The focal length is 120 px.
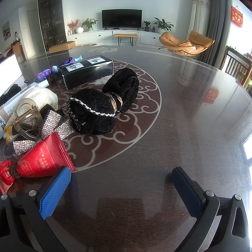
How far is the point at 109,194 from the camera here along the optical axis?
0.333 ft

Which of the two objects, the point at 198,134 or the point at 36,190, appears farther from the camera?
the point at 198,134

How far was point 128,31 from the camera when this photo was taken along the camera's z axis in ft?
6.630

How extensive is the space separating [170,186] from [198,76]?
0.324 metres

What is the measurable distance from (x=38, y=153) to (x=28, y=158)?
0.048ft

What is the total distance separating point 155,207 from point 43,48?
14.640 feet

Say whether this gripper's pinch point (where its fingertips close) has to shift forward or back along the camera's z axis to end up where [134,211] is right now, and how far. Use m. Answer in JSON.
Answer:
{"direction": "back", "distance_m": 0.036}

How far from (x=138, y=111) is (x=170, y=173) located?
97 mm

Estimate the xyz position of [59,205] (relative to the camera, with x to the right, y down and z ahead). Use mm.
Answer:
(-67, 80, 88)

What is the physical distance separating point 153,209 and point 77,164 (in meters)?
0.093

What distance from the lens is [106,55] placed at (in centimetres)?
33.9

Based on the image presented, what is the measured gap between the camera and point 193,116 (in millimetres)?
174

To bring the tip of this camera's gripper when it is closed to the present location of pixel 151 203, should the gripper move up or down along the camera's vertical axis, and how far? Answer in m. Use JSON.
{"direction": "down", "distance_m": 0.030}

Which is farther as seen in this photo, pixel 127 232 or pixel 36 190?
pixel 127 232

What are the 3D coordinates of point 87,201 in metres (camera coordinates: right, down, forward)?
(-0.037, 0.073, 0.095)

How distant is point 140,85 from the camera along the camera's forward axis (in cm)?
22.1

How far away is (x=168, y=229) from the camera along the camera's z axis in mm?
77

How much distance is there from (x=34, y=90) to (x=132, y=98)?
0.477ft

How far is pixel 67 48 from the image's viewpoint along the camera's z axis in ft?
6.875

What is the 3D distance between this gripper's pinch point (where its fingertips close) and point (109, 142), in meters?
0.031

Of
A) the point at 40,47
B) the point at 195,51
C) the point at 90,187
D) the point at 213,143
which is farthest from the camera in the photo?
the point at 40,47

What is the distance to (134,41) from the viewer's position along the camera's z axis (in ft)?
7.152

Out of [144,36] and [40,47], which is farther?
[40,47]

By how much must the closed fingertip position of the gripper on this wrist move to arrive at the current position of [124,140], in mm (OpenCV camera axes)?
(3, -26, 15)

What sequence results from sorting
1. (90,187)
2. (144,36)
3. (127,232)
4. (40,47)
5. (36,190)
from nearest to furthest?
(36,190) → (127,232) → (90,187) → (144,36) → (40,47)

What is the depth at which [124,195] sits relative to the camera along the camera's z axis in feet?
0.334

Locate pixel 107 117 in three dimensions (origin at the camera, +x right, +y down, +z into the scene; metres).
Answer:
(-0.020, -0.009, 0.125)
